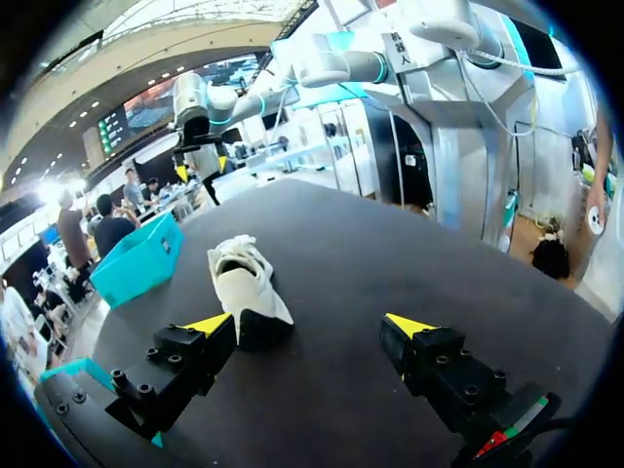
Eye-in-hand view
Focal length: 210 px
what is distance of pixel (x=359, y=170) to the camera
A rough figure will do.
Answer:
Approximately 82 inches.
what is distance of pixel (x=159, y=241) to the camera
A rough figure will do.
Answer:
Approximately 20 inches.
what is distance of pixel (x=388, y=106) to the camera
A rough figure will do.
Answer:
Approximately 23 inches.
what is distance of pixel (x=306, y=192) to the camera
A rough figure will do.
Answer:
Approximately 33 inches.
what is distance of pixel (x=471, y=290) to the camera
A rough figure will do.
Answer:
Approximately 9 inches.
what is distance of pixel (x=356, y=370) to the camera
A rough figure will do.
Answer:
Approximately 8 inches.
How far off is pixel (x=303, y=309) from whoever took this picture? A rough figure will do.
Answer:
Approximately 12 inches.
